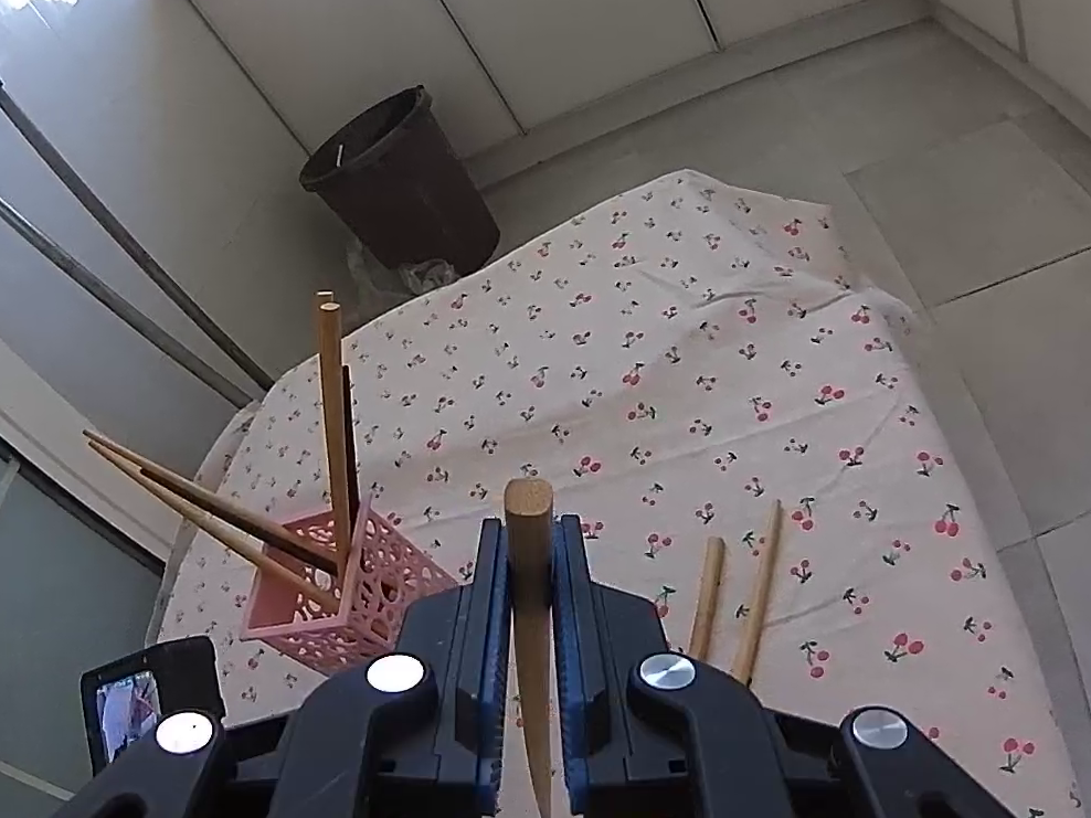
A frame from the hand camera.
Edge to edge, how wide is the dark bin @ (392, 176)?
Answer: Width-wise, the dark bin @ (392, 176) comes in at 21 centimetres.
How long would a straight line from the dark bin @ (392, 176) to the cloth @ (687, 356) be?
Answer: A straight line from the dark bin @ (392, 176) to the cloth @ (687, 356) would be 72 centimetres long.
